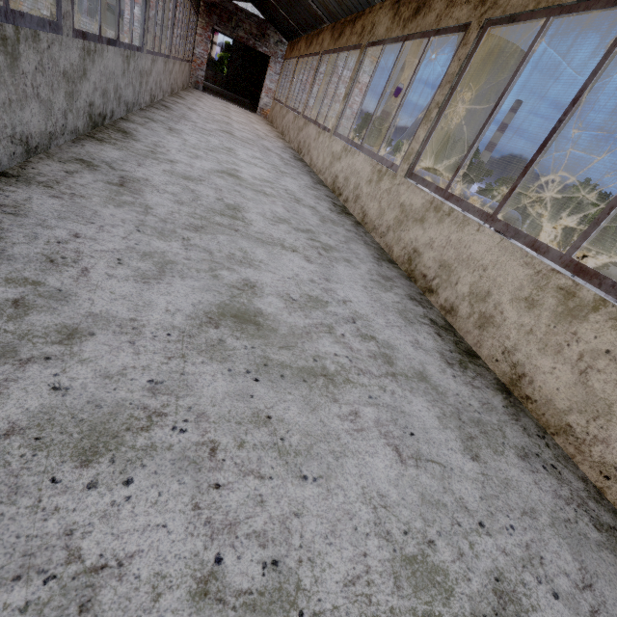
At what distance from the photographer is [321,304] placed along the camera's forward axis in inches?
85.5

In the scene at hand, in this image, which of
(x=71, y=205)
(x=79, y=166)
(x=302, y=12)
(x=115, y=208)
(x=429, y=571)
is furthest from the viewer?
(x=302, y=12)

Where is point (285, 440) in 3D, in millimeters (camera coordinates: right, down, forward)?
(-88, 513, 1203)

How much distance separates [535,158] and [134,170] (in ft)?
11.2

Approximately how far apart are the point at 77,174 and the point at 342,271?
7.40 ft

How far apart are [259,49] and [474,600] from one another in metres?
16.7

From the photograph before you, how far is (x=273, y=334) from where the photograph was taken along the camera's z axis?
1.70m

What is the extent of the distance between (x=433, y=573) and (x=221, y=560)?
0.69 metres

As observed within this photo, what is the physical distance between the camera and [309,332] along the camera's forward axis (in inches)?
72.7

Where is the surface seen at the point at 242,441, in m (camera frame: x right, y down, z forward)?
(-0.24, 0.49, 1.13)

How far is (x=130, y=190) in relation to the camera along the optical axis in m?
2.53

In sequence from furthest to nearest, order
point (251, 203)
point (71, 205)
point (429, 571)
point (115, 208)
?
point (251, 203) > point (115, 208) > point (71, 205) > point (429, 571)

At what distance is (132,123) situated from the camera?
432cm

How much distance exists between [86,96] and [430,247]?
3797mm

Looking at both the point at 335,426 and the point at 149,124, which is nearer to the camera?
the point at 335,426

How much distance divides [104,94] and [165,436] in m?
4.32

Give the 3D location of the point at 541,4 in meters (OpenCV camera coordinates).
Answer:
(1.86, -2.43, 2.46)

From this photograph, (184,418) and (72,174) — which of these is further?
(72,174)

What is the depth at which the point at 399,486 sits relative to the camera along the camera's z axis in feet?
4.01

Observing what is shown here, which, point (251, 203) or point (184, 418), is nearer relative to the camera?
point (184, 418)

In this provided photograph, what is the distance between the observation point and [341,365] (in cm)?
170

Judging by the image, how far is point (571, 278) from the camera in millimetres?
1948

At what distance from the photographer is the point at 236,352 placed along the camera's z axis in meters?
1.49
